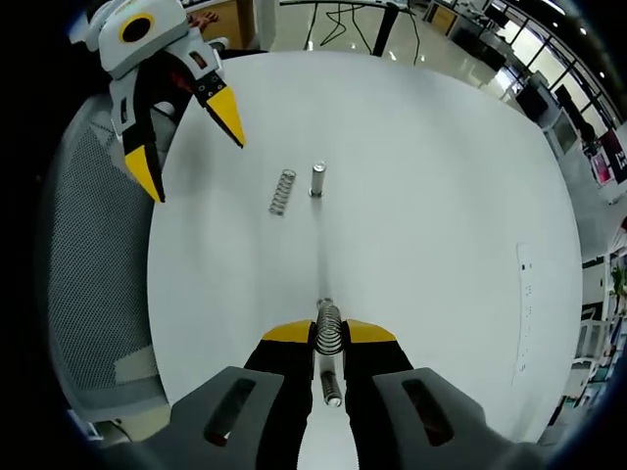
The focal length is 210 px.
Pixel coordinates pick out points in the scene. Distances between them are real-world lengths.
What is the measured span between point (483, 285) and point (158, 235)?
44.3cm

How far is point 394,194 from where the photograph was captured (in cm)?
24.3

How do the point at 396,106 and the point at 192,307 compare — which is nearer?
the point at 192,307

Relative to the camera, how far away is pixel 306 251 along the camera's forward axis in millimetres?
217

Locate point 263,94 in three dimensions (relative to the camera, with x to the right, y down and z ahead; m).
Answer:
(-0.095, -0.225, 0.276)

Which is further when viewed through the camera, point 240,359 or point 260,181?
point 260,181

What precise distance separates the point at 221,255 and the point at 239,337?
9.1 centimetres

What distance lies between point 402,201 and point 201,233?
0.24 m

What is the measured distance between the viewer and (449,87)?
33.9 cm

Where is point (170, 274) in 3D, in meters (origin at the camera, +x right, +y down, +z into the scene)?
(-0.179, 0.051, 0.196)

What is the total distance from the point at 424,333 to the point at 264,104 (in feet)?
1.26

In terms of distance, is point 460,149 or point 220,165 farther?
point 460,149

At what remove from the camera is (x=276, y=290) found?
0.20 meters

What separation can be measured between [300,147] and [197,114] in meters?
0.20

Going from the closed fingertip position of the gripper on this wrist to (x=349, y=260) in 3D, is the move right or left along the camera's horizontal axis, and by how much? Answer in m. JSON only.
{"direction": "right", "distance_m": 0.025}

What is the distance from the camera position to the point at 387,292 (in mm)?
211

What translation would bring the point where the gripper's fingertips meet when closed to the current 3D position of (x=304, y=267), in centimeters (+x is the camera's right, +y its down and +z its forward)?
(-2.2, -2.5, 8.7)

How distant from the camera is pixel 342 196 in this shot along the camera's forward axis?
236 millimetres

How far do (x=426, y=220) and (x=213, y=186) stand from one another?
26.9cm

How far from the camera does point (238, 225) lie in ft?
0.72

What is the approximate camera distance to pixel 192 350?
176 millimetres

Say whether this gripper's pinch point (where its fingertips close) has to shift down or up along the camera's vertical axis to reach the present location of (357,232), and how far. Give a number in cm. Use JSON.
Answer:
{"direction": "up", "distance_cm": 6.1}

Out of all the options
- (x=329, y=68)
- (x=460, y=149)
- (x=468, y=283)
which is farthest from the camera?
(x=329, y=68)

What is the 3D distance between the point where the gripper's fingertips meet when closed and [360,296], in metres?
0.09

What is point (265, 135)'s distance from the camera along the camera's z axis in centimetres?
25.3

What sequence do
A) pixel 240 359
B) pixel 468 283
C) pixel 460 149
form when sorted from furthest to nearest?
pixel 460 149 > pixel 468 283 > pixel 240 359

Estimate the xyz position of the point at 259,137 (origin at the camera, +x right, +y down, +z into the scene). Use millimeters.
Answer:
(-84, -127, 251)
